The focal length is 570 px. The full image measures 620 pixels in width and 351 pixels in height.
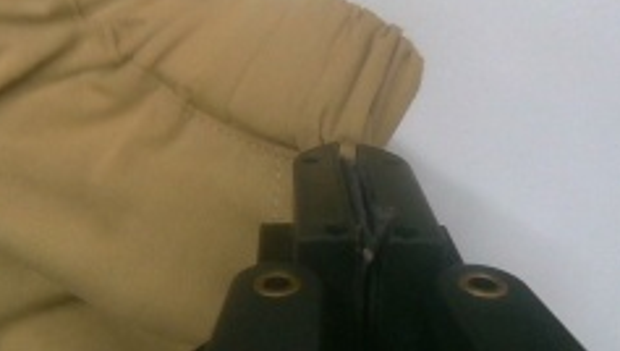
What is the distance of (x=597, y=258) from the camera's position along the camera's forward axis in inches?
7.68

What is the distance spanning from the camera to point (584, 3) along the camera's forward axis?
0.853 ft

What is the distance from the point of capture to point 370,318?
8.1cm

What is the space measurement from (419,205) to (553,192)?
0.138 m

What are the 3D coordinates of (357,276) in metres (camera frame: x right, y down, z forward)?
(0.007, 0.014, 0.080)

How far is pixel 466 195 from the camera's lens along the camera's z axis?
0.204 m

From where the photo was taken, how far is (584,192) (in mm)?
208

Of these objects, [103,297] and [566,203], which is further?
[566,203]

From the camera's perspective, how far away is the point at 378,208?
8.7 centimetres

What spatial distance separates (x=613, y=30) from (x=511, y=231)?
11.9 centimetres

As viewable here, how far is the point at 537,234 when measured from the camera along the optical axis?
19.8 cm

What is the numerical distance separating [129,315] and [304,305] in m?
0.079

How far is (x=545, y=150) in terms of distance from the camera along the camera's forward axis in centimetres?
21.6

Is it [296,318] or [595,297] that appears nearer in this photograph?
[296,318]

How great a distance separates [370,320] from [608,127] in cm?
18.3

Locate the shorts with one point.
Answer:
(61,142)

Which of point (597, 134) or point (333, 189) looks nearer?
point (333, 189)

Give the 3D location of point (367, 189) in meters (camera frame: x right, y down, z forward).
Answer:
(0.009, 0.002, 0.094)
